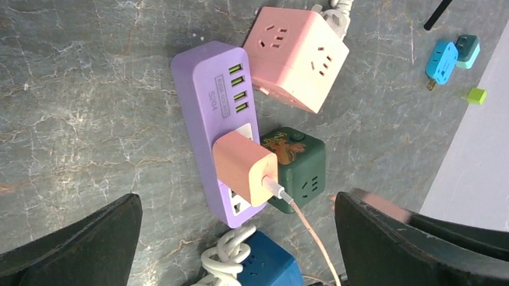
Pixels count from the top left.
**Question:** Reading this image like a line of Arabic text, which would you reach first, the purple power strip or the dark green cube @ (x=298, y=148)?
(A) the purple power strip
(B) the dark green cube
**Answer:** (B)

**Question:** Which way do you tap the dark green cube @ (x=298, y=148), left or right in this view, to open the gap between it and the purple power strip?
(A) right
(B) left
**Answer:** (A)

